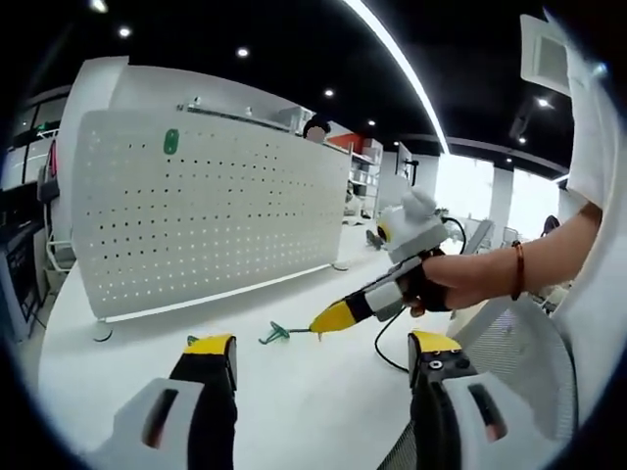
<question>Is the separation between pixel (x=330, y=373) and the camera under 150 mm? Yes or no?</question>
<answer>No.</answer>
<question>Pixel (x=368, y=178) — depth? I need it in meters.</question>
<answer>Roughly 4.559 m from the viewpoint.</answer>
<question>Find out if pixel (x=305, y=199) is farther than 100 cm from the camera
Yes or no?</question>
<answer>No.</answer>
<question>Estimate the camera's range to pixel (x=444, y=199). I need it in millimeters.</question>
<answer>It's roughly 4838 mm from the lens.</answer>
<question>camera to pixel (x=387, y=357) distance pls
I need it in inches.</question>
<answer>It's roughly 11.6 in from the lens.</answer>
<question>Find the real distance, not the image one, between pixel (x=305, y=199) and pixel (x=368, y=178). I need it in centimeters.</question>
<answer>Just about 439.9 cm.</answer>
